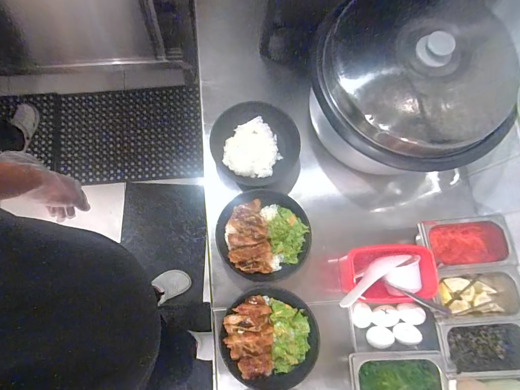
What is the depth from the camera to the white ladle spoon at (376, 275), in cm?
57.2
